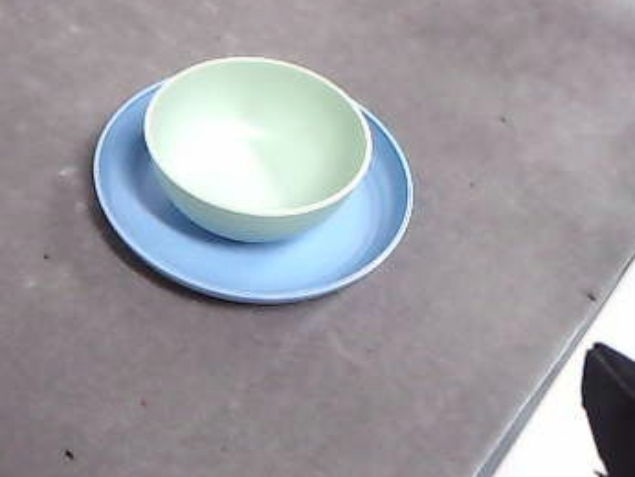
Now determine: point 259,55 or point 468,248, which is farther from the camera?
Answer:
point 259,55
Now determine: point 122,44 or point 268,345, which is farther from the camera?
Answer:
point 122,44
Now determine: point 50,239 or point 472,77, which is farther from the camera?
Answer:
point 472,77
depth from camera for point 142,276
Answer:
485 millimetres
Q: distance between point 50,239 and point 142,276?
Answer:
60 millimetres
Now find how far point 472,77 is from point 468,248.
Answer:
182 millimetres
